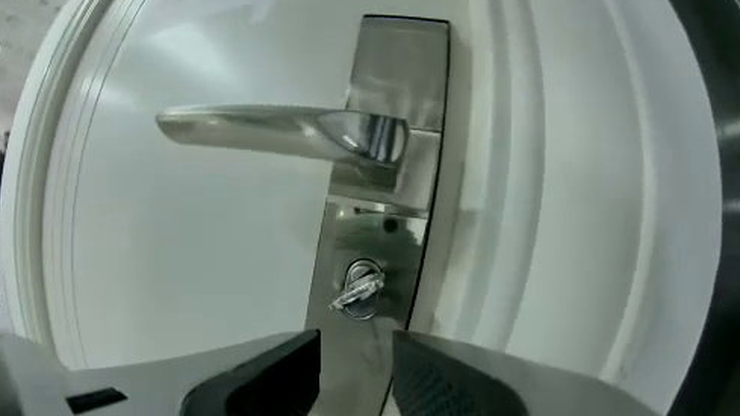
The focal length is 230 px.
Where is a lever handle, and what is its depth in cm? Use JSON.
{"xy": [264, 127], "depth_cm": 9.1}
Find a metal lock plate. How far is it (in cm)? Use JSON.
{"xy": [403, 64], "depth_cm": 13.9}
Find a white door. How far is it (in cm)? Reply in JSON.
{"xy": [167, 291], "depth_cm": 18.1}
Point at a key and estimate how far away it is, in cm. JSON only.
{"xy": [359, 288], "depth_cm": 13.7}
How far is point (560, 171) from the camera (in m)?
0.094
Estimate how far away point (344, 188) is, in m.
0.140
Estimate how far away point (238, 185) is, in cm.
16.7
